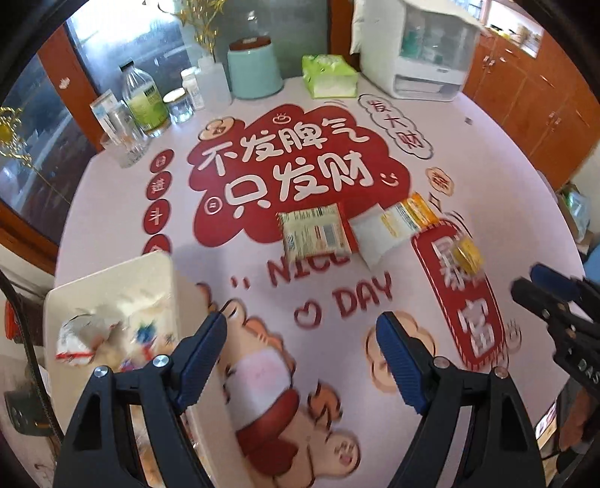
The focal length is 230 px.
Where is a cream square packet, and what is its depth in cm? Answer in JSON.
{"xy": [313, 233], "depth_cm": 25.6}
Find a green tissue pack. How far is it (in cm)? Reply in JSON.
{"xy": [328, 75], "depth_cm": 35.0}
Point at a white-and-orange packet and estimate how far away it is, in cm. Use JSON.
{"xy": [397, 222], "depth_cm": 25.3}
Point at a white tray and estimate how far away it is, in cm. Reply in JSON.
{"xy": [112, 277], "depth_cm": 18.5}
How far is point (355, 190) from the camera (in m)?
0.296
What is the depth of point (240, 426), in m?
0.188
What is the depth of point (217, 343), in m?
0.101
